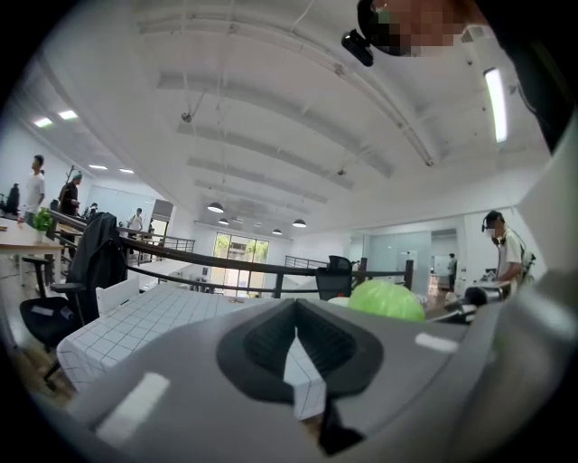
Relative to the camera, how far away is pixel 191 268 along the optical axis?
557.0 centimetres

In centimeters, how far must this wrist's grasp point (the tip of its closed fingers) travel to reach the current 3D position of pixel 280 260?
661.3

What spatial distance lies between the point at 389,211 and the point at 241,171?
15.320 ft

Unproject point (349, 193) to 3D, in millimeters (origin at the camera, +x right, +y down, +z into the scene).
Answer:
(2060, -1396, 4534)

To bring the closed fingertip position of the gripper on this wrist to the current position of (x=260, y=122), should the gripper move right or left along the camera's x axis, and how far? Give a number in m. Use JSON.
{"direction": "left", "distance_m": 0.682}

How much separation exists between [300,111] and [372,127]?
1.449 meters

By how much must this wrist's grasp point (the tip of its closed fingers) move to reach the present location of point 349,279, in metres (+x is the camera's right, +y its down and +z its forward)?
(0.613, 0.456, 1.243)

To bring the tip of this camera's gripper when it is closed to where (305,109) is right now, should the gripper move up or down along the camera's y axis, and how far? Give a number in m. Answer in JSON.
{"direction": "up", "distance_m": 2.277}

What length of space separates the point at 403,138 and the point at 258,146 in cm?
336.3

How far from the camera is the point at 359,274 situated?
1644mm

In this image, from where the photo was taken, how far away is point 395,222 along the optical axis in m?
2.956

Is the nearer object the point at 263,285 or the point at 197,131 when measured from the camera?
the point at 197,131

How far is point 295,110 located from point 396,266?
5.606 metres

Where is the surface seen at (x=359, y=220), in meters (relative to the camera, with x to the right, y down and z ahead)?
(2.117, -0.378, 3.987)

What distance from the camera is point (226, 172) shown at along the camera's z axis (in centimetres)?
403.7

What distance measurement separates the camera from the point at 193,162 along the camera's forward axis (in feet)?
11.977

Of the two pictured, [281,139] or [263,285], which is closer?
[281,139]

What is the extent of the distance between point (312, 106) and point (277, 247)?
570.2 cm

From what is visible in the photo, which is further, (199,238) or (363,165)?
(199,238)

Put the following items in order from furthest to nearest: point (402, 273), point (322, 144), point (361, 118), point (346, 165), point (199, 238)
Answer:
point (199, 238), point (346, 165), point (322, 144), point (402, 273), point (361, 118)

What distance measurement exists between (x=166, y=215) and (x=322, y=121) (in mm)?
5717

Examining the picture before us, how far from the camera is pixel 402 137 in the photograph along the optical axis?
2.008 m

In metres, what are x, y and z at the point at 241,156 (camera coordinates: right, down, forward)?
(-1.473, -2.210, 3.565)

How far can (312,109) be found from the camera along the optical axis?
6.595 ft

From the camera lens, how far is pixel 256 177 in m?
4.374

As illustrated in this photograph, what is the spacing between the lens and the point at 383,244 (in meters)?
4.858

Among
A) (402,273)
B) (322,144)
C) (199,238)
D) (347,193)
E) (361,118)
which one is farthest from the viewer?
(199,238)
